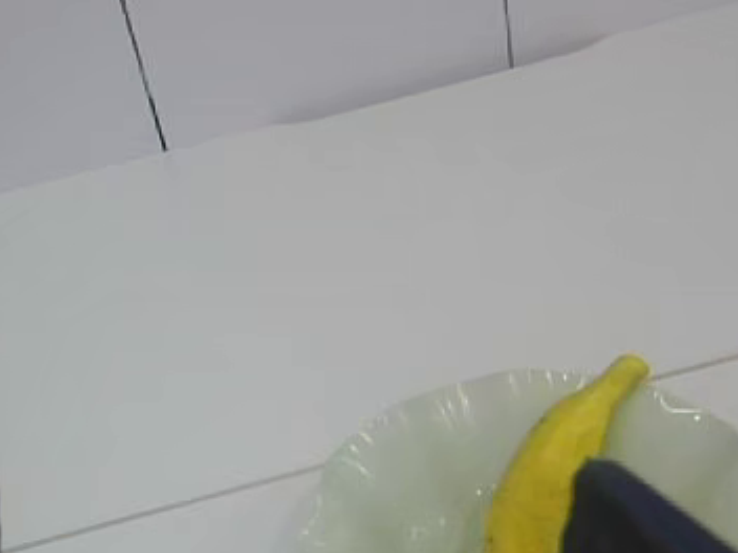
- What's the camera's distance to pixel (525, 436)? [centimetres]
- 55.0cm
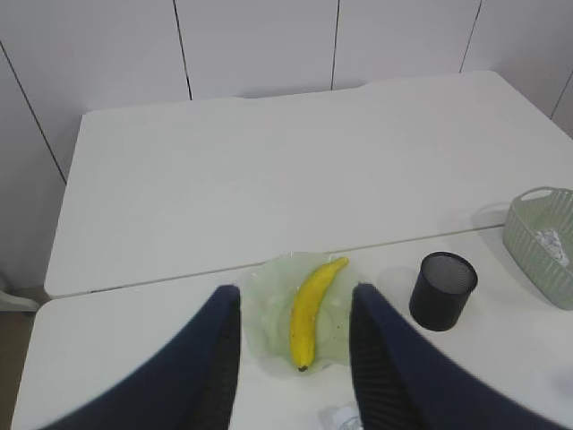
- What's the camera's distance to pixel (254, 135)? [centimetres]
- 110.3cm
